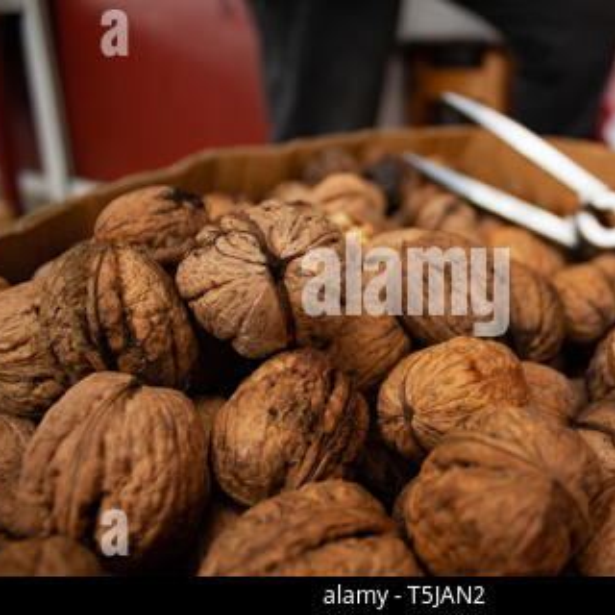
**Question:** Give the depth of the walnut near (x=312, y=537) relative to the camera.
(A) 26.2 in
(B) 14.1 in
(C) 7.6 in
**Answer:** C

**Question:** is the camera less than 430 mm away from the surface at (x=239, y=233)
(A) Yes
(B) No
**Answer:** A

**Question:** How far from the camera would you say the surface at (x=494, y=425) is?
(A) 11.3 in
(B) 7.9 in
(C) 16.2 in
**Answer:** B

